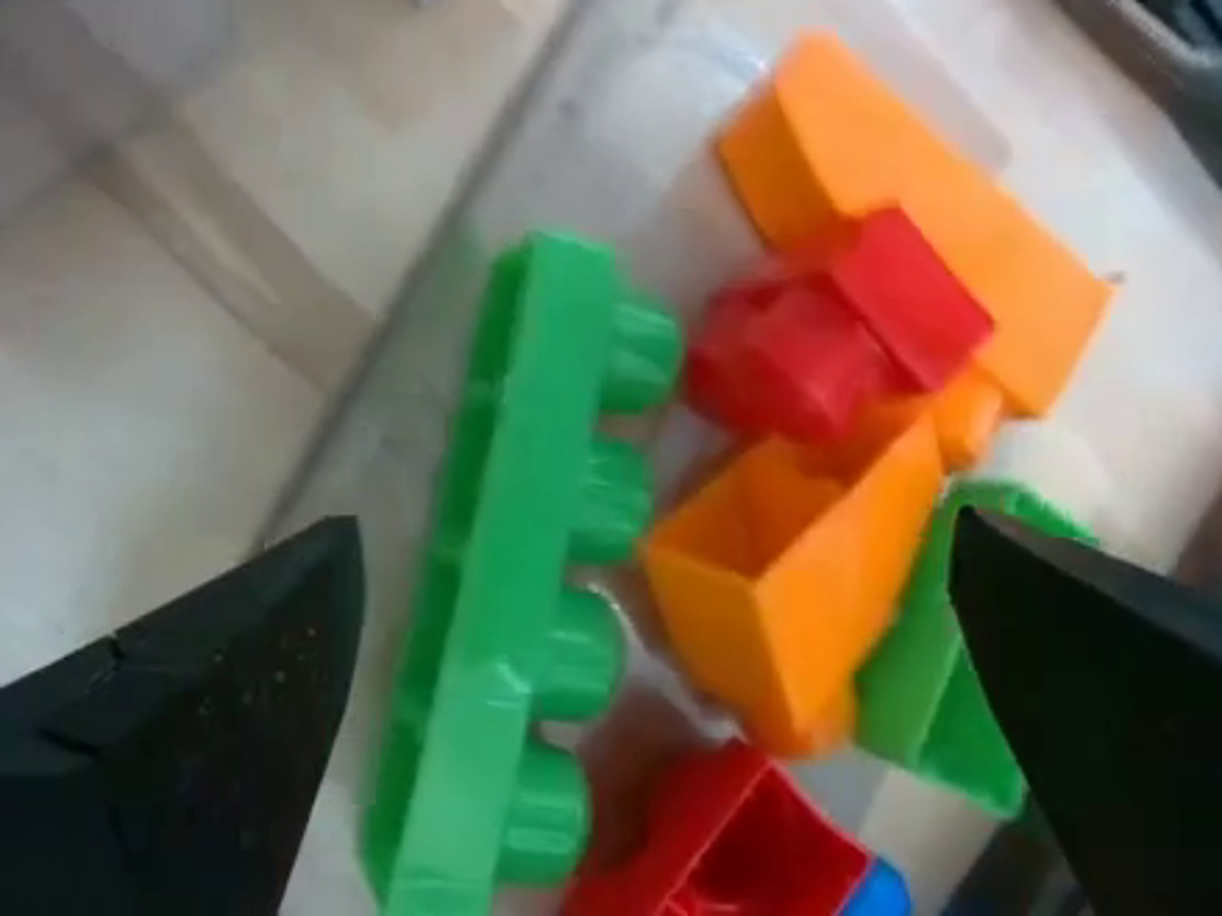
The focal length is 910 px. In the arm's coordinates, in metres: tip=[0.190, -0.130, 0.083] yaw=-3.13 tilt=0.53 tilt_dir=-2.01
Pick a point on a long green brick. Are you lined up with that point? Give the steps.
Long green brick: at (516, 583)
Where the gripper would land: (564, 547)
Offset right in the image ≈ -0.009 m
Offset up in the image ≈ -0.007 m
Image right, in the arm's axes = (cos(yaw), sin(yaw)) = (cos(-3.13), sin(-3.13)) = (-1.000, -0.012)
Image up, in the arm's axes = (-sin(yaw), cos(yaw)) = (0.012, -1.000)
Move = offset right × image right + offset up × image up = -0.009 × (-1.000, -0.012) + (-0.007) × (0.012, -1.000) = (0.009, 0.007) m
Target = tip + move = (0.190, -0.130) + (0.009, 0.007) = (0.199, -0.123) m
Length of the move = √(0.009² + 0.007²) = 0.011 m
Lined up (within 0.02 m)? 0.011 < 0.02, so yes
